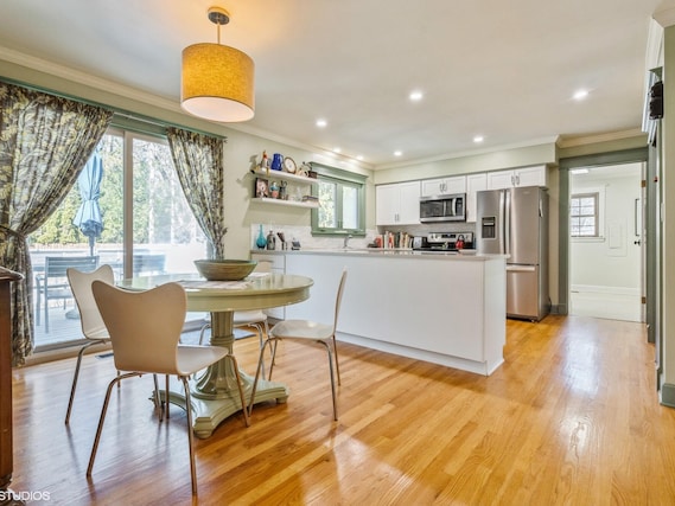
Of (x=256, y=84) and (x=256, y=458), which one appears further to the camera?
(x=256, y=84)

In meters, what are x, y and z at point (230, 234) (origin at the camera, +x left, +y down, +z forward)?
(1.28, -0.23, 4.23)

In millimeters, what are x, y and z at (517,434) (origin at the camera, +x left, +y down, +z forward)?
(-955, 963, 1907)

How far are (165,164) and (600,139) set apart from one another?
212 inches

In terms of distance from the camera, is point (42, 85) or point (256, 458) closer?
point (256, 458)

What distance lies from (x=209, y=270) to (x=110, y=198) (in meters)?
1.91

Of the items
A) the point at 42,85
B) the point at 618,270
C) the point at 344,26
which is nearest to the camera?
the point at 344,26

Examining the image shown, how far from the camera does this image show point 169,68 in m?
2.94

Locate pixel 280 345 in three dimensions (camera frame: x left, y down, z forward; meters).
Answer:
(0.56, 0.91, 3.49)

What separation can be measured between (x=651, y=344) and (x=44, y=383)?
17.4 ft

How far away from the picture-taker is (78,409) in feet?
6.91

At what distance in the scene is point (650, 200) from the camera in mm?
3679

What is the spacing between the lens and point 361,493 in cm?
144

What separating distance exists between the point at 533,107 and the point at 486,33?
1.63m

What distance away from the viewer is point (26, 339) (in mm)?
2727

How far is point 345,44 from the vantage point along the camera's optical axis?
259 cm

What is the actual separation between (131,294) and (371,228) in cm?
536

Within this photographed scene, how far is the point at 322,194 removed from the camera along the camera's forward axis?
5579mm

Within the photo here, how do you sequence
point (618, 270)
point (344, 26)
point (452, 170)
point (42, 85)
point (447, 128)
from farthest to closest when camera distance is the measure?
point (618, 270)
point (452, 170)
point (447, 128)
point (42, 85)
point (344, 26)

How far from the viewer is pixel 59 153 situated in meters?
2.89

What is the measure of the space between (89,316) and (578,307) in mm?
6364

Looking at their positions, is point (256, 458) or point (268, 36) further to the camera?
point (268, 36)

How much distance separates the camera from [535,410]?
2181 mm
